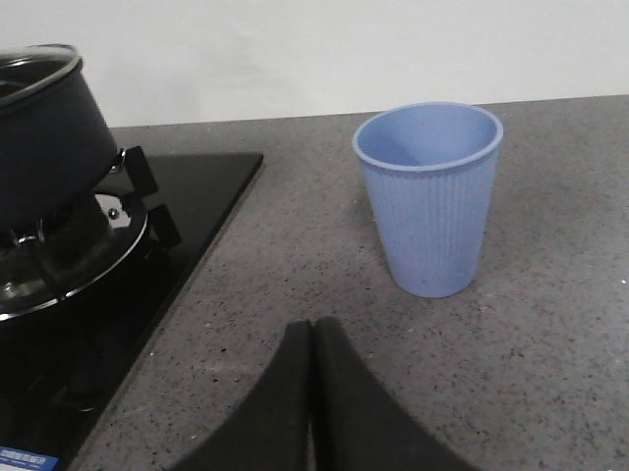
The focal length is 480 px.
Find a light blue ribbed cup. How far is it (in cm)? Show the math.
Position in the image: (428, 154)
Opposite edges: (399, 284), (435, 102)
Apparent size = sqrt((435 - 399)**2 + (284 - 102)**2) = 186 px
Actual size ~ 12.0 cm
Depth = focal length * actual size / apparent size = 480 * 12.0 / 186 = 31.0 cm
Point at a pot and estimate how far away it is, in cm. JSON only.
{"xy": [57, 144], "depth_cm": 34.9}
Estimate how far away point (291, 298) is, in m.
0.341
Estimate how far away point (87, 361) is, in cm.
31.8
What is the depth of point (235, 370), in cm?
29.9
